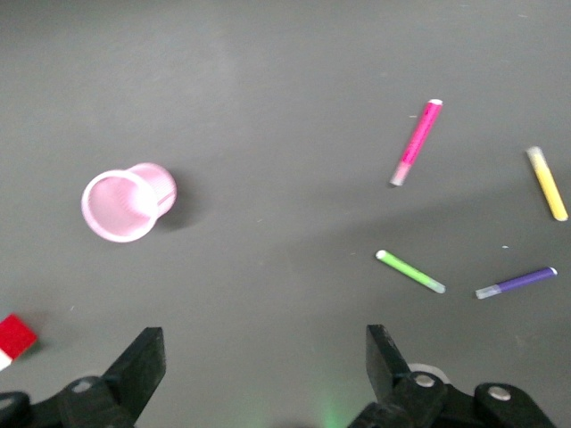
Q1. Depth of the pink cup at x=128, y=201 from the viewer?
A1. 51.6 centimetres, roughly.

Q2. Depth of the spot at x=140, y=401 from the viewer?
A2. 12.6 centimetres, roughly.

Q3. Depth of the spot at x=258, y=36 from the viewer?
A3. 46.8 centimetres, roughly.

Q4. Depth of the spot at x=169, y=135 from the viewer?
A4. 49.9 centimetres, roughly.

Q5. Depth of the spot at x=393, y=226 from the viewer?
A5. 55.1 centimetres, roughly.

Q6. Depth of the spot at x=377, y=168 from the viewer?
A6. 52.4 centimetres, roughly.

